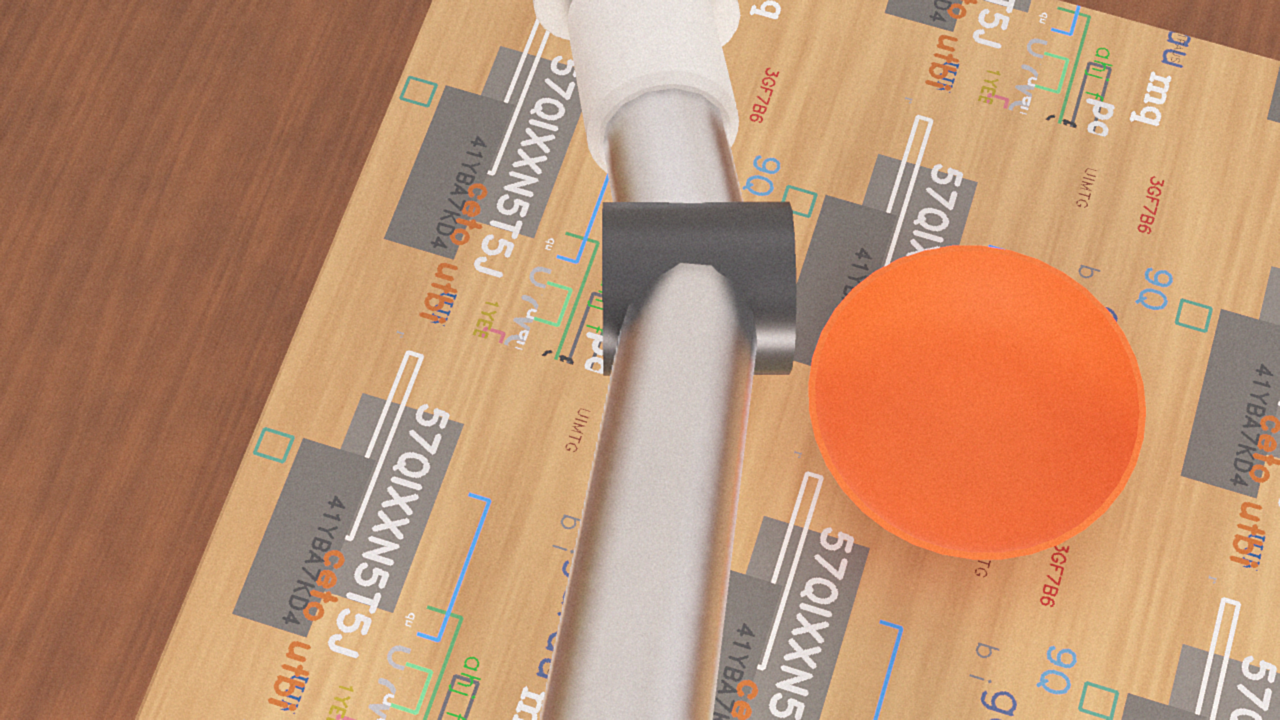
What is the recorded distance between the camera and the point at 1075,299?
101.0cm

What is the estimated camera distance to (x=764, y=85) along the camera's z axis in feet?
3.575

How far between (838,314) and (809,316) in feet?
0.142

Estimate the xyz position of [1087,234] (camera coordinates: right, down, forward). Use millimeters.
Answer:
(213, -60, 1060)

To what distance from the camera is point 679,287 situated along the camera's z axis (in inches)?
25.31

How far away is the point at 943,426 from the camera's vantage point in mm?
1018

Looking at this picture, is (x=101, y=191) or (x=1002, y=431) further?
(x=101, y=191)

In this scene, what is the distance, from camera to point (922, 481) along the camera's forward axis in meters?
1.008

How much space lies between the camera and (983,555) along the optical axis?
3.144ft

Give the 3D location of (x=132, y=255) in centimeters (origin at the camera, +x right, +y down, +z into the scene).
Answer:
(-40.8, -8.4, 179.4)

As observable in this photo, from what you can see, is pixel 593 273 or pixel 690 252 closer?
pixel 690 252

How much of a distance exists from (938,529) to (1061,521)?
0.176 ft

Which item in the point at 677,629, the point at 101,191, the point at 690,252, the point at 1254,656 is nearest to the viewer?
the point at 677,629

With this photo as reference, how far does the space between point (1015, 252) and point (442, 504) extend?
0.284m

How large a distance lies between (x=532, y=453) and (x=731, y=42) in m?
0.235

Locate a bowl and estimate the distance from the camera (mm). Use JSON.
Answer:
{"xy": [977, 402], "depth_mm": 1023}

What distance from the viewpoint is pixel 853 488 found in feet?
3.211

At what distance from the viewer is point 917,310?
1027 mm
